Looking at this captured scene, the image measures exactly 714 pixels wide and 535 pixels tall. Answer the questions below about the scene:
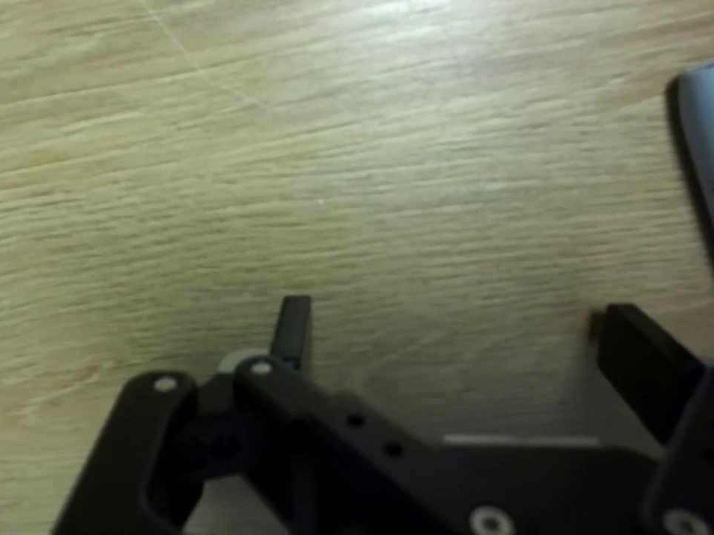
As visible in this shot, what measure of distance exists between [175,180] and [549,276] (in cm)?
12.1

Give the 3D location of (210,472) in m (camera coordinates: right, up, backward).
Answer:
(-0.031, -0.043, -0.114)

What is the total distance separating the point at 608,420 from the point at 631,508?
0.116 m

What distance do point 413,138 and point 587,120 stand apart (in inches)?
2.00

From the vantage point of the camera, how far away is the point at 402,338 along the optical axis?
182mm

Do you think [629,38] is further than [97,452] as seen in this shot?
Yes

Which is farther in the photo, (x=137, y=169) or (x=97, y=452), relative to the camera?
(x=137, y=169)

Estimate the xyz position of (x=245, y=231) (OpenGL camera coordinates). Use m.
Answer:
(-0.035, 0.011, -0.171)

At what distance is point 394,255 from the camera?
17.3 cm

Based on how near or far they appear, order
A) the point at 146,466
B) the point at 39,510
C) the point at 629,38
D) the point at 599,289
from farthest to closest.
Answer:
the point at 39,510 → the point at 599,289 → the point at 629,38 → the point at 146,466

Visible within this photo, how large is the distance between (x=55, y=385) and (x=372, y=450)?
0.148 m

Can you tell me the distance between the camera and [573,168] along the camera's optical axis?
6.50 inches

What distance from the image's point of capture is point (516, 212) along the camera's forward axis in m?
0.169

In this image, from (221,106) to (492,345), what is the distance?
11.4cm

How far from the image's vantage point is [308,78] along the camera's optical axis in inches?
6.20

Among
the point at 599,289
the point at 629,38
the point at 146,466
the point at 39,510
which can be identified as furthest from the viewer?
the point at 39,510

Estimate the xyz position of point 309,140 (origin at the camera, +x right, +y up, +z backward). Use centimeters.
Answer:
(-1.4, 3.8, -16.2)

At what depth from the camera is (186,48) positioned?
0.155 meters

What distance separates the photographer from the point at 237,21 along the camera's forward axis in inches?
6.02

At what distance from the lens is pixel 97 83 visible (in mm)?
157

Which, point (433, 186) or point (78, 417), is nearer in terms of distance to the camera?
point (433, 186)

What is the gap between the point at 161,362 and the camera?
0.602ft

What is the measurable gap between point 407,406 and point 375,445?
10.5cm
